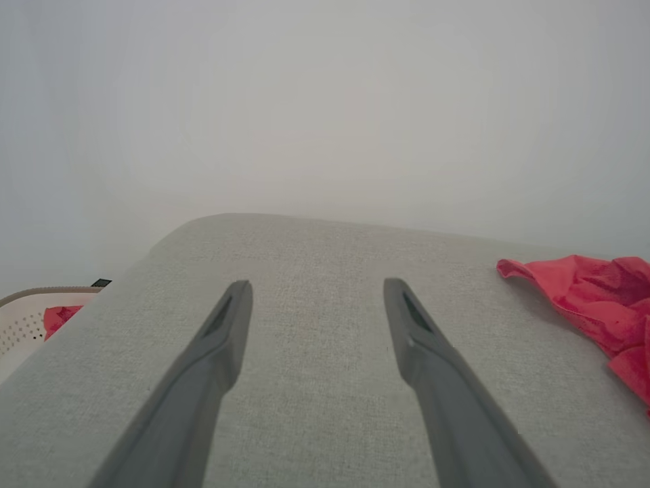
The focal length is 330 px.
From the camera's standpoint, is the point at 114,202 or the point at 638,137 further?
the point at 114,202

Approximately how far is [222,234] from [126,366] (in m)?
0.234

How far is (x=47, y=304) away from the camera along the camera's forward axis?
65.9 centimetres

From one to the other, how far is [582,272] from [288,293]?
0.321 m

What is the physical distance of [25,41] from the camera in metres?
0.607

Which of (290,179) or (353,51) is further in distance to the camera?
(290,179)

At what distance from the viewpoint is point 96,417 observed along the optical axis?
21.7 centimetres

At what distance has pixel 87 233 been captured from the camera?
2.673 feet

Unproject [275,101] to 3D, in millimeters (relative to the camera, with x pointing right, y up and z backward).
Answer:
(-90, 262, -619)

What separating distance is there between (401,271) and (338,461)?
0.727 feet

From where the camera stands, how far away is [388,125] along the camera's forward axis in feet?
2.020

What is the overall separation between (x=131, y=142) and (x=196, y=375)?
0.764 m

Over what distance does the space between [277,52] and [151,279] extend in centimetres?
44.2

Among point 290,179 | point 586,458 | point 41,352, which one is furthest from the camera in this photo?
point 290,179

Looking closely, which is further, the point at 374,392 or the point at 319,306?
the point at 319,306

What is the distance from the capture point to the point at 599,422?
224 millimetres

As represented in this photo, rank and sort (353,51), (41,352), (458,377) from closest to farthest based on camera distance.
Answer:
(458,377) → (41,352) → (353,51)

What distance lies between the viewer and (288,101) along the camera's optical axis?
2.021ft

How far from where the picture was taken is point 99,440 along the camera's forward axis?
0.203 meters

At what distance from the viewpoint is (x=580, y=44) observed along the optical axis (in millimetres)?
522

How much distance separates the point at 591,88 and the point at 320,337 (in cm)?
62.5

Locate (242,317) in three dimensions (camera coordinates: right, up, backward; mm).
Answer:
(-23, -21, -92)

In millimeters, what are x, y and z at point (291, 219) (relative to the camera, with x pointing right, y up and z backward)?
(-52, 38, -519)
